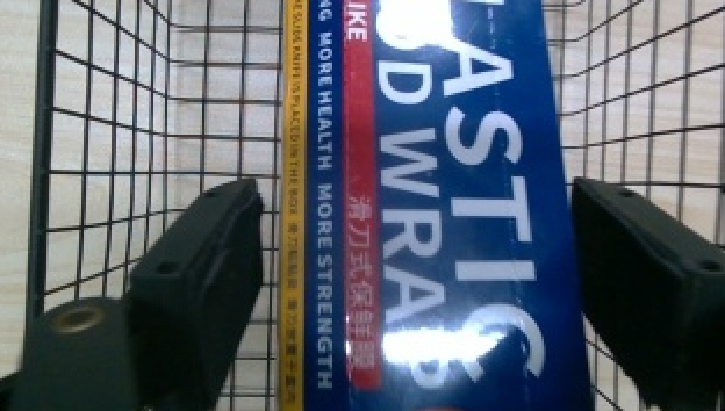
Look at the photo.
The estimated depth of the spot at (280,45) from the camera is 17.7 cm.
The vector from the spot at (682,363) to the spot at (280,45) has a length of 15.2 cm.
The distance between the camera and the spot at (417,347) comes out to 6.7 cm.
Relative to the camera, the spot at (668,5) sits at a depth of 18.4 cm.
From where the picture was taken, the spot at (682,363) is about 6.7 cm away.
The picture puts the spot at (561,75) at a depth of 18.4 cm.
